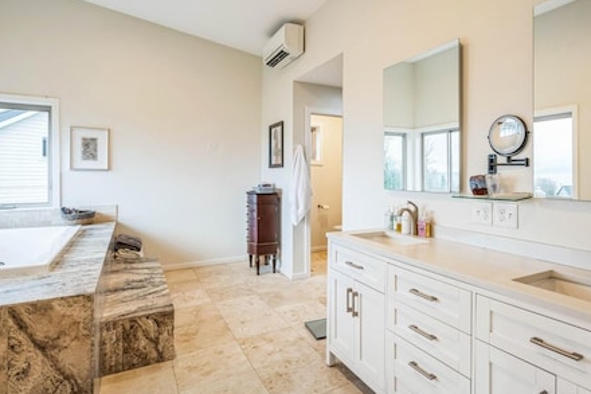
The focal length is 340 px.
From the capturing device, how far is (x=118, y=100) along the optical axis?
14.3ft

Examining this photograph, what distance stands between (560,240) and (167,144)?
433 centimetres

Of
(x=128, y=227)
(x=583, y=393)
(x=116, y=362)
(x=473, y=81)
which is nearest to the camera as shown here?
(x=583, y=393)

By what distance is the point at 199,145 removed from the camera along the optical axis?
187 inches

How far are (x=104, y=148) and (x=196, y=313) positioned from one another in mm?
2317

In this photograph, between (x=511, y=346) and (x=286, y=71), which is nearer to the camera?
(x=511, y=346)

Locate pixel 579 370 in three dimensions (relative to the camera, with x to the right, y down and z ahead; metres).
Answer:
(0.83, 0.50, 0.94)

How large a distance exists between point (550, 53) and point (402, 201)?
1234mm

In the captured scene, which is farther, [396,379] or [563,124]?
[396,379]

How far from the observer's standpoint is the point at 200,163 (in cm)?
478

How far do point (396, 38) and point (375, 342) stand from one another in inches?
76.5

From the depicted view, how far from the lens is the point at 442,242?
1917 mm

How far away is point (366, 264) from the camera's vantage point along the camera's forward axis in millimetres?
1911

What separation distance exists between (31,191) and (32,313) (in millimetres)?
2919

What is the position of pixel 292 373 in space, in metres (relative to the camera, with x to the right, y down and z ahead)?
(0.00, 1.11, 2.30)

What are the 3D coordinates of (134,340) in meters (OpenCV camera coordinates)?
(-1.03, 0.93, 2.51)

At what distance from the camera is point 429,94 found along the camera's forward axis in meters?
1.99

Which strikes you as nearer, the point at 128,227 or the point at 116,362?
the point at 116,362

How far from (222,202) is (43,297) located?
3.09 m

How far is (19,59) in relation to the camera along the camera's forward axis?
3.97 metres

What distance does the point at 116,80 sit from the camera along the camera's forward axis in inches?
170

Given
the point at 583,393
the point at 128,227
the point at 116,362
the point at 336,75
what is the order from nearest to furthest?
the point at 583,393 → the point at 116,362 → the point at 336,75 → the point at 128,227

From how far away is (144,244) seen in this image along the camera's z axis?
4.61 meters
